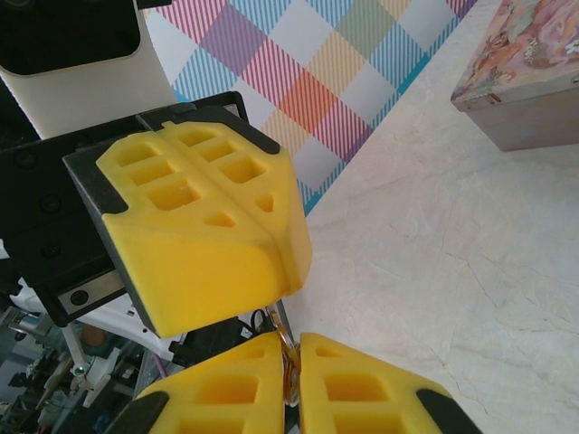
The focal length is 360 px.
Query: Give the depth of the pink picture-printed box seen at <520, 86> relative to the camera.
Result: approximately 290 millimetres
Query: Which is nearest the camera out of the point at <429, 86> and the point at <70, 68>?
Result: the point at <70, 68>
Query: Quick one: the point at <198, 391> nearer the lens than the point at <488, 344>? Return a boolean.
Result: true
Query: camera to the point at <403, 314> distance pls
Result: approximately 376 millimetres
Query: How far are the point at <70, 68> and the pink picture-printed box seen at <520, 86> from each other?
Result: approximately 323 millimetres
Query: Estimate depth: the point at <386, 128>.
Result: approximately 630 millimetres
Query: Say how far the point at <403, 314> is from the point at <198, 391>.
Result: approximately 348 millimetres
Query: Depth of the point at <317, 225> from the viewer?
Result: approximately 648 millimetres
